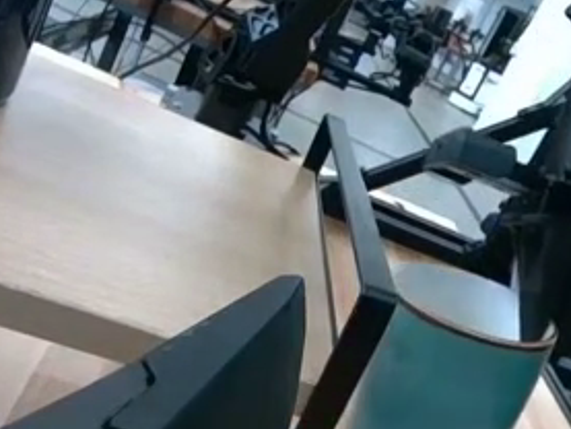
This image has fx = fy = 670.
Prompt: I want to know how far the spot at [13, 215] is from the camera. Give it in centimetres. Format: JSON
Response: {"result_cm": 21.6}

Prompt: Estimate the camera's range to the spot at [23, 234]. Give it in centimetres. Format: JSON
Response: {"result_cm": 20.9}

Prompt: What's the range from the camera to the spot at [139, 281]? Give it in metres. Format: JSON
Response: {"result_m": 0.211}

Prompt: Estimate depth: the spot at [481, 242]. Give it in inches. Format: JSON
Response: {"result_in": 32.8}

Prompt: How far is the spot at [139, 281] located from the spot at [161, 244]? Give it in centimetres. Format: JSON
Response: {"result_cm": 2.8}

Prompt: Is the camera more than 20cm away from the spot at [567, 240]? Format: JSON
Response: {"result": true}

